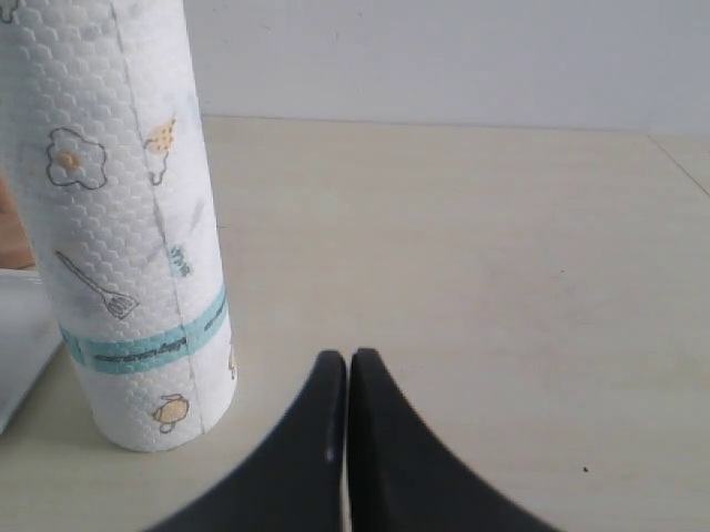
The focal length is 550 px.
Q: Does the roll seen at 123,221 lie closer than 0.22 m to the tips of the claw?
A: yes
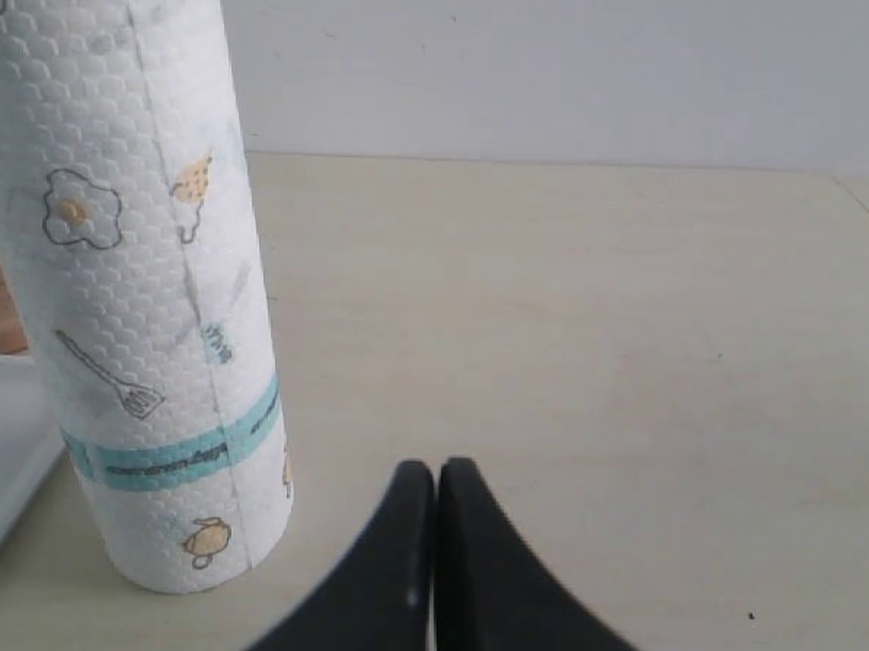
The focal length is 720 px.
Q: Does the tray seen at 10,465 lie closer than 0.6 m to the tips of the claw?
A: yes
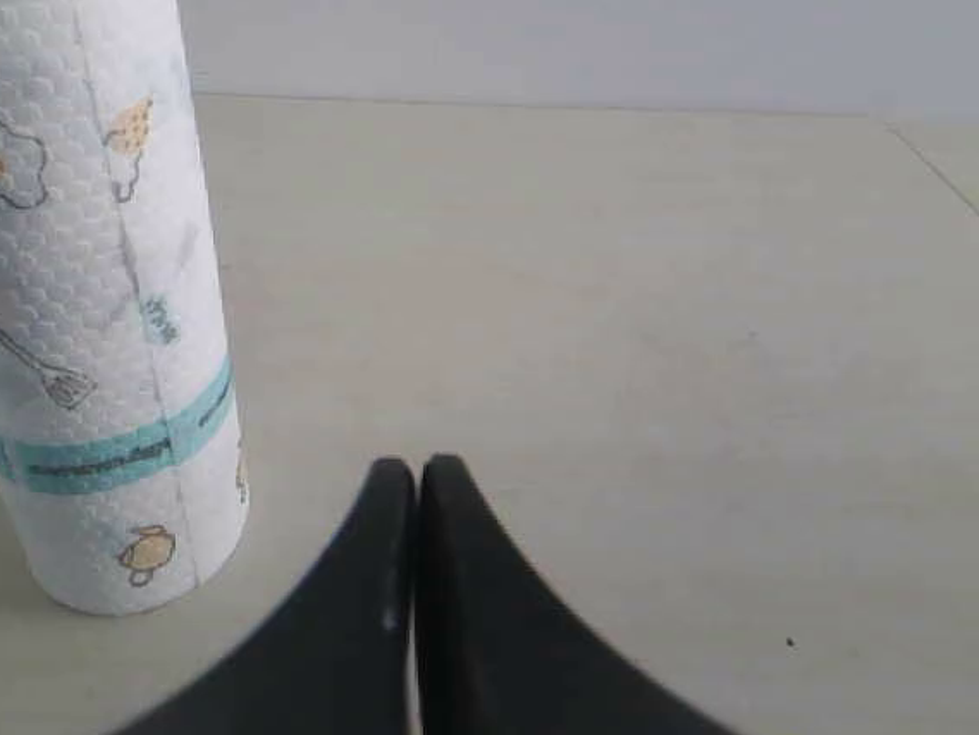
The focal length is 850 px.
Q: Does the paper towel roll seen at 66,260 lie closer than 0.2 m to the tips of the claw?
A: yes
